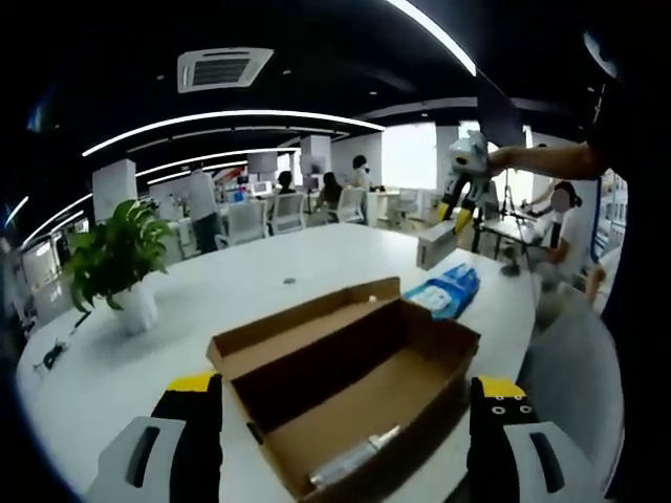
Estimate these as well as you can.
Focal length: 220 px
Prompt: Say the depth of the point at 259,219.
Response: 2.18m

Prompt: Which is farther from the spot the photo was taken from, the point at 241,278 or the point at 262,208?
Response: the point at 262,208

Prompt: How much more depth does the point at 404,172 have than the point at 446,235?
Response: 4.43m

Prompt: Is the point at 498,320 nearer to the point the photo was taken from than the point at 285,121?
Response: yep

Prompt: Any idea how far the point at 446,235 is from the point at 404,172?
Response: 5.17m

Prompt: Distance of the point at 498,320 relative to the point at 285,121?
Response: 5.70m

